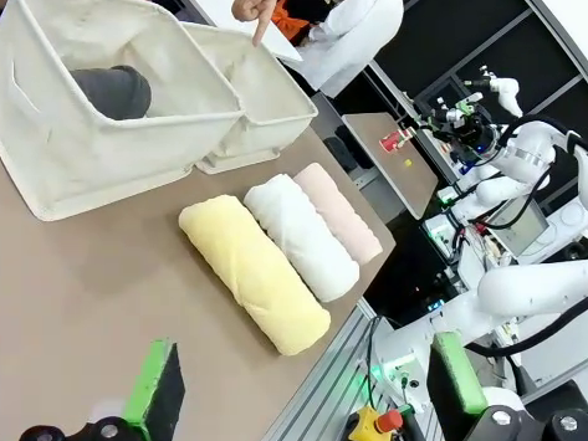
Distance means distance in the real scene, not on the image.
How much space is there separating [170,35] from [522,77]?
4.196 m

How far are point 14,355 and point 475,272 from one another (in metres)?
2.147

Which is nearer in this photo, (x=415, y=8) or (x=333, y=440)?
(x=333, y=440)

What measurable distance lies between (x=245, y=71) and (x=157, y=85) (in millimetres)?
294

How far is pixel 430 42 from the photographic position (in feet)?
13.421

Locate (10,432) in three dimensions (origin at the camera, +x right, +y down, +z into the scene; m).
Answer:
(-0.213, 0.158, 0.263)

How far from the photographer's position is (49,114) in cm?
36.0

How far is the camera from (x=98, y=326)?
1.266ft

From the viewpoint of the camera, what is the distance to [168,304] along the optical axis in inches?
18.49

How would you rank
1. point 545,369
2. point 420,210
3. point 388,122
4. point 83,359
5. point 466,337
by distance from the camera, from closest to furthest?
point 83,359 → point 466,337 → point 420,210 → point 388,122 → point 545,369

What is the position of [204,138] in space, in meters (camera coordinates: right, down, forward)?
(-0.110, -0.101, 0.541)

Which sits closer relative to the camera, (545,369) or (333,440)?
(333,440)

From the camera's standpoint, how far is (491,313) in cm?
89.7

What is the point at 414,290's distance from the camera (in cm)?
208.9

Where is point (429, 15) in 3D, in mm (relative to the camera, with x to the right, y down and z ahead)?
(1334, -2029, 4007)

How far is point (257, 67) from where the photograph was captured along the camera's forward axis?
0.866m

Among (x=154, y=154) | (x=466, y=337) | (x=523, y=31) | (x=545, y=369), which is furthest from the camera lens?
(x=523, y=31)

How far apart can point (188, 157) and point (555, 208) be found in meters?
4.429

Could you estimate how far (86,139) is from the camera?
35.9 cm

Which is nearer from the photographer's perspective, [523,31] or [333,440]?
[333,440]

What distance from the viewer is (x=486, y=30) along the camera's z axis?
383.9 centimetres

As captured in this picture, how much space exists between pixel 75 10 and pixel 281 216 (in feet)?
1.340

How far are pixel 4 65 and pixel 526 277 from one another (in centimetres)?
96.0
